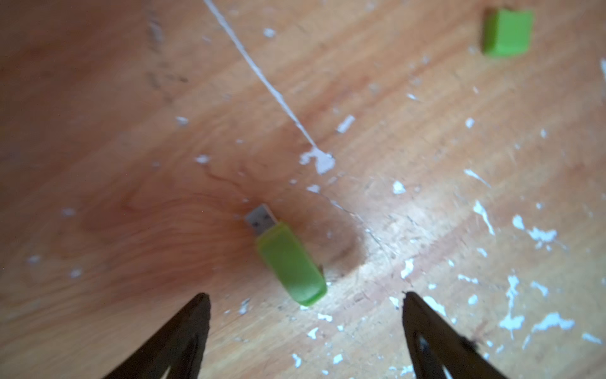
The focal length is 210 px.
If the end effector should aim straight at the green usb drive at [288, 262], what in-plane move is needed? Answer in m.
Shift it 0.008m to the left and 0.013m up.
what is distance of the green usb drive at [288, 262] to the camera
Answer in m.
It's about 0.098m away.
